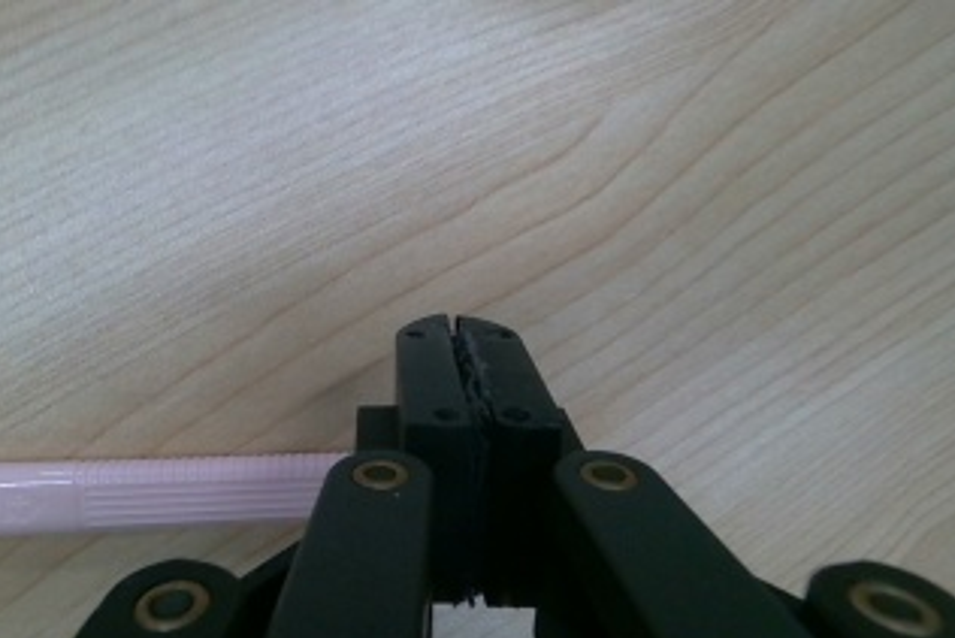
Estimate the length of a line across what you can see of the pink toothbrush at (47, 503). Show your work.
True size ≈ 1.2 cm
Opposite edges: (46, 464), (48, 531)
Apparent size = sqrt((48 - 46)^2 + (531 - 464)^2) = 67 px
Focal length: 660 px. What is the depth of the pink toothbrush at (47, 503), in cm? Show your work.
Distance = focal length * true size / apparent size = 660 * 1.2 / 67 = 11.8 cm
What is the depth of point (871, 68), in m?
0.136
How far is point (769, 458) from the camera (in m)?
0.142
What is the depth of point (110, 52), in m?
0.112
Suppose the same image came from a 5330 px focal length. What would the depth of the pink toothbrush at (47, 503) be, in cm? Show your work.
Distance = focal length * true size / apparent size = 5330 * 1.2 / 67 = 95.5 cm
